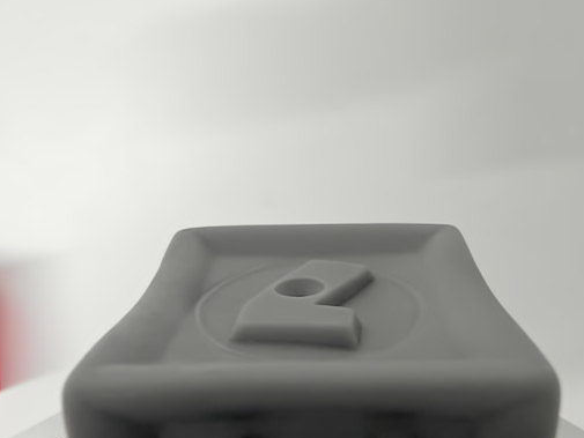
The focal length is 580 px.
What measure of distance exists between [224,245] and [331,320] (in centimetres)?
3.3

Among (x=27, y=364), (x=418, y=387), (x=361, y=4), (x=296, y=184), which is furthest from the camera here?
(x=27, y=364)

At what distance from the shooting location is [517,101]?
226mm

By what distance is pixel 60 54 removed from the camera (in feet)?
0.760

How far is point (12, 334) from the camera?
26.8 cm

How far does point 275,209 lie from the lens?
0.801 feet

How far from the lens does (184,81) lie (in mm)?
232

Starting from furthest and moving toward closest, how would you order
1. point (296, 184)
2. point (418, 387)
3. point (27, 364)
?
1. point (27, 364)
2. point (296, 184)
3. point (418, 387)

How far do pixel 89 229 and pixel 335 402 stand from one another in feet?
0.672

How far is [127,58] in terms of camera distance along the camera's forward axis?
0.231 metres

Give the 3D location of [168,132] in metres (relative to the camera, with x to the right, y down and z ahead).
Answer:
(-0.049, -0.035, 0.238)

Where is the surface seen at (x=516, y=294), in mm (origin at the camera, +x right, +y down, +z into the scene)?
(96, 32, 248)

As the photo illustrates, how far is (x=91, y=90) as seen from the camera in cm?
23.5

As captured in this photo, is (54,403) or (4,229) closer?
(4,229)

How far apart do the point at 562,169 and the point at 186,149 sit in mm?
152

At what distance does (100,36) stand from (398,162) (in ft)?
0.411

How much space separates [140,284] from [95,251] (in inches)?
0.92

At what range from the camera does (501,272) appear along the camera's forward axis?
24.6 centimetres

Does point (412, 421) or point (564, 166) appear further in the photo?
point (564, 166)

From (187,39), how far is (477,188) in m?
0.129

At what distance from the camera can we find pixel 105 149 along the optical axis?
9.50 inches

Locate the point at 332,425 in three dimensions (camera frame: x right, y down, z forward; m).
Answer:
(0.005, 0.024, 0.069)

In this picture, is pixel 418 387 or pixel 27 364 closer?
pixel 418 387
